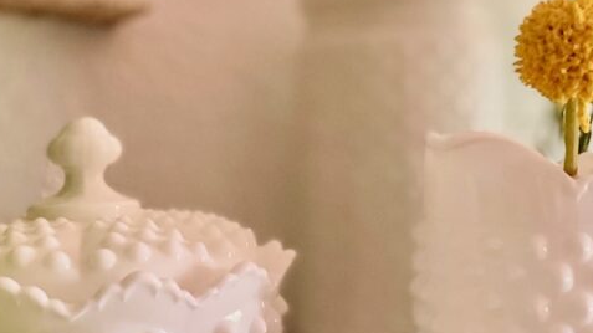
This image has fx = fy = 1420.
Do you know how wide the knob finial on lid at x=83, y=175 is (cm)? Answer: About 2.8 centimeters.
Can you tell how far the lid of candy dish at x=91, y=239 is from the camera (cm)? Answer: About 36.4 centimeters.
